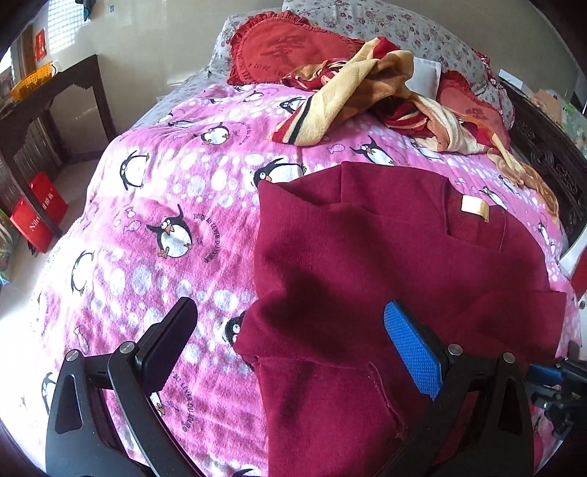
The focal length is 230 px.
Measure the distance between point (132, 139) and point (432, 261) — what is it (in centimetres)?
38.3

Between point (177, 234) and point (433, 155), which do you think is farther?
point (433, 155)

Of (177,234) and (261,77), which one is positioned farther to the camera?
(261,77)

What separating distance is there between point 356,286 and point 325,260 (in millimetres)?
29

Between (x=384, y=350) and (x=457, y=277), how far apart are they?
10.5cm

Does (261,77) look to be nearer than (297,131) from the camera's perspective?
No

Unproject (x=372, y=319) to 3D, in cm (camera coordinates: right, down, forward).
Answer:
(6.0, 5.8, 15.0)

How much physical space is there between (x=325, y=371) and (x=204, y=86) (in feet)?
2.453

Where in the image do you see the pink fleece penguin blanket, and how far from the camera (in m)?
(176, 205), 0.203 m

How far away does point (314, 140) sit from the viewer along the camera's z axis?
0.222 meters

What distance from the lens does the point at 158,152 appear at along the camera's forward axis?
0.738 feet

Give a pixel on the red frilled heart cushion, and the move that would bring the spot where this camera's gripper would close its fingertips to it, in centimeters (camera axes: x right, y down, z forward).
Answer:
(282, 55), offset (-2.2, -55.5, 34.9)

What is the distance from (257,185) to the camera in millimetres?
210

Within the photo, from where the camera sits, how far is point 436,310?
0.530 ft

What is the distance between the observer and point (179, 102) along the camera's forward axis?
46.0cm

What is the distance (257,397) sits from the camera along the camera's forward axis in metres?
0.133

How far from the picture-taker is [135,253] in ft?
0.540

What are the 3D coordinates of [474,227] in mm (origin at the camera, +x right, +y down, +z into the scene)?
(204, -14, 188)

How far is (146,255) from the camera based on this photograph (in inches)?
6.57
